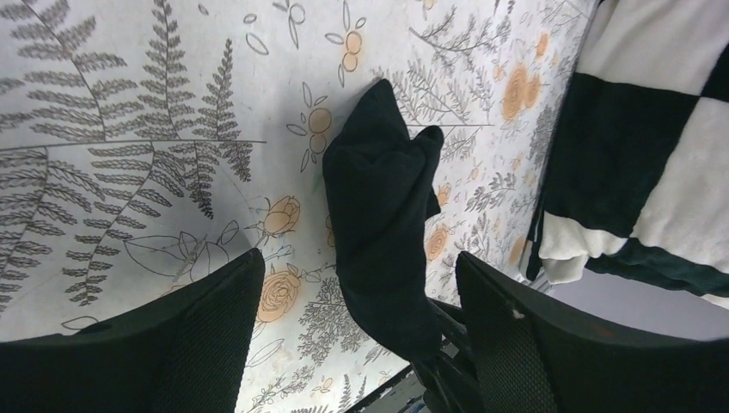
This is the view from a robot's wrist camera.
the surface at <569, 39> camera range: 14.3 inches.
point-to-point distance the surface at <209, 380>–the surface at <171, 132>: 2.9 inches.
the surface at <388, 393> camera depth: 11.8 inches.
depth gap the surface at <203, 74> vs the surface at <209, 380>: 0.8 inches.
farther of the surface at <90, 397> and the surface at <171, 132>: The surface at <171, 132>.
the surface at <221, 165> depth estimate: 5.2 inches.
